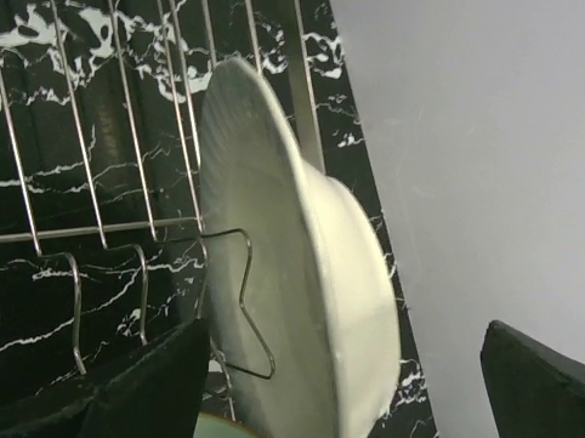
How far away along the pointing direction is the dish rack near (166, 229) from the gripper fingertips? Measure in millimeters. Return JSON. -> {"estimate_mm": 135}
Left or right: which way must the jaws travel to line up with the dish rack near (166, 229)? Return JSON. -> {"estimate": "left"}
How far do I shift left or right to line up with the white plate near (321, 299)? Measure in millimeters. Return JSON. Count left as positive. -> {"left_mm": 5}
